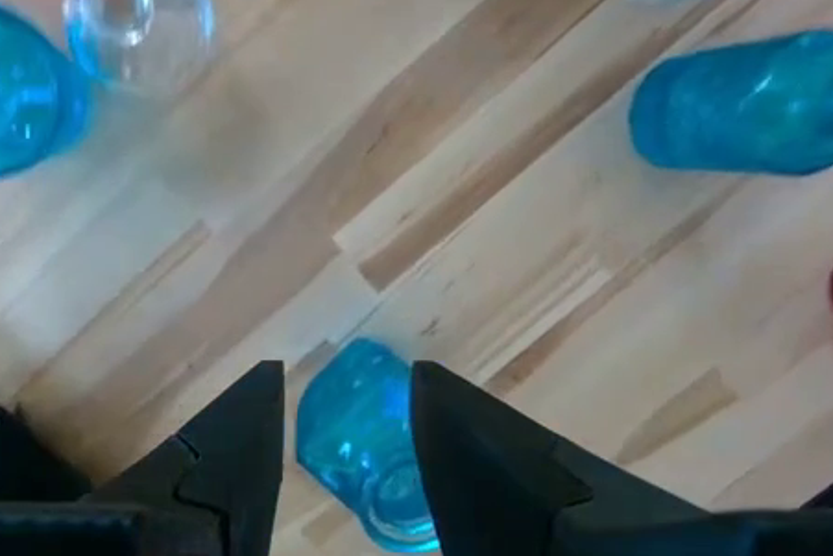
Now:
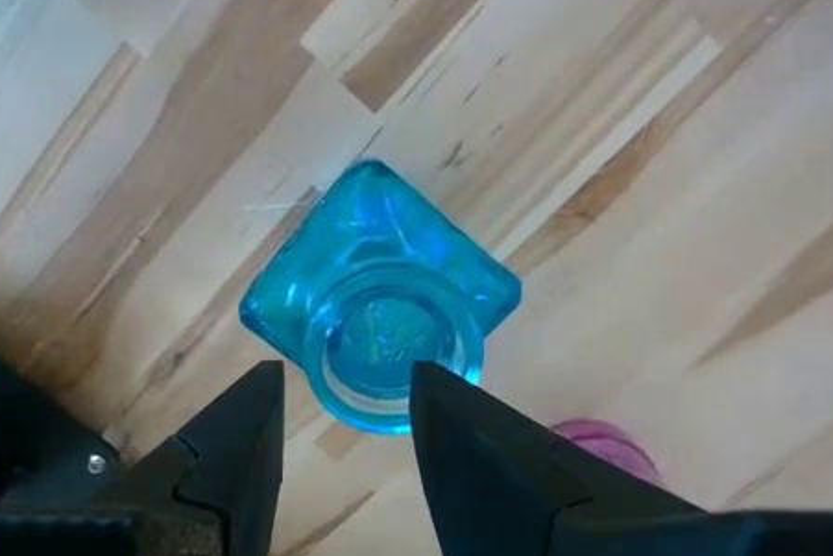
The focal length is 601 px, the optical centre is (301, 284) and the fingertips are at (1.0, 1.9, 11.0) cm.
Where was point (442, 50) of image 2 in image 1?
[430, 256]
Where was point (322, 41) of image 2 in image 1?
[347, 239]
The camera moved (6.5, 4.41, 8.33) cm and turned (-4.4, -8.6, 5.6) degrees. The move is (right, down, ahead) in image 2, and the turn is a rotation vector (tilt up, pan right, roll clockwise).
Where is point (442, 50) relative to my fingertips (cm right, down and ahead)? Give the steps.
In image 1: (430, 256)
Lens distortion: small
Corrected for the turn = (430, 256) rotated by (4.4, 8.6, -5.6) degrees = (524, 189)
Shift in y = 189 - 50 = 139 px
Pixels from centre = 189 - 284 = -95 px
Depth = (focal length × move down - pixels from centre × move ahead) / shift = (601 × 4.41 - (-95) × 8.33) / 139 = (2650.41 - (-791.35)) / 139 = 3441.76 / 139 = 24.8 cm
Right of the camera = (x - centre x) × depth / focal length = (442 - 301) × 24.8 / 601 = 5.8 cm
Down from the camera = (y - centre y) × depth / focal length = (50 - 284) × 24.8 / 601 = -9.7 cm
From the fingertips = (right, down, depth) - fingertips = (5.8, -9.7, 24.8) - (1.0, 1.9, 11.0) = (4.8, -11.6, 13.8) cm
Would the fingertips close on that exact spot? no
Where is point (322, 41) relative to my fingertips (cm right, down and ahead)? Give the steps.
In image 1: (347, 239)
Lens distortion: small
Corrected for the turn = (347, 239) rotated by (4.4, 8.6, -5.6) degrees = (433, 182)
Shift in y = 182 - 41 = 141 px
Pixels from centre = 182 - 284 = -102 px
Depth = (focal length × move down - pixels from centre × move ahead) / shift = (601 × 4.41 - (-102) × 8.33) / 141 = (2650.41 - (-849.66)) / 141 = 3500.07 / 141 = 24.8 cm
Right of the camera = (x - centre x) × depth / focal length = (322 - 301) × 24.8 / 601 = 0.9 cm
Down from the camera = (y - centre y) × depth / focal length = (41 - 284) × 24.8 / 601 = -10.0 cm
From the fingertips = (right, down, depth) - fingertips = (0.9, -10.0, 24.8) - (1.0, 1.9, 11.0) = (-0.1, -11.9, 13.8) cm
Would the fingertips close on that exact spot? no
